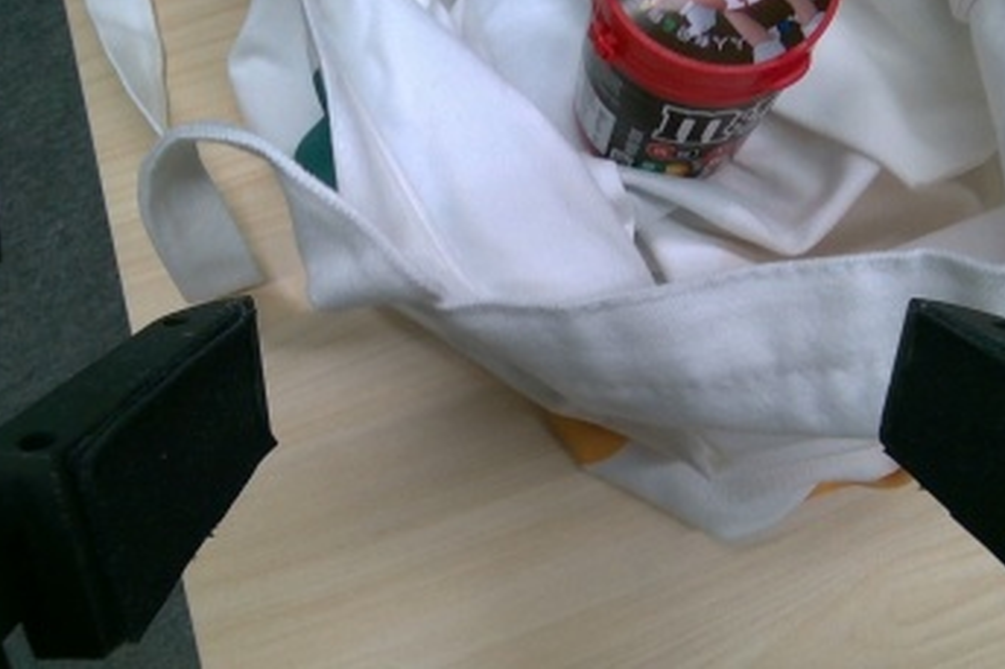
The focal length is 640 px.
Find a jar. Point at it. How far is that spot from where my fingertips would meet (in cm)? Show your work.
Where the fingertips would meet: pixel (585, 330), depth: about 11.2 cm
Jar: pixel (699, 59), depth: about 16.0 cm
Ahead = object depth - fingertip depth = 16.0 - 11.2 = 4.8 cm
Right of the fingertips: about 3.3 cm
Down from the fingertips: about -6.8 cm
Straight-line distance = sqrt(ahead^2 + right^2 + down^2) = sqrt(4.8^2 + 3.3^2 + (-6.8)^2) = 9.0 cm
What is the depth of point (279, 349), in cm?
22.5
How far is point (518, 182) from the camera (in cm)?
16.7
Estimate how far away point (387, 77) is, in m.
0.181
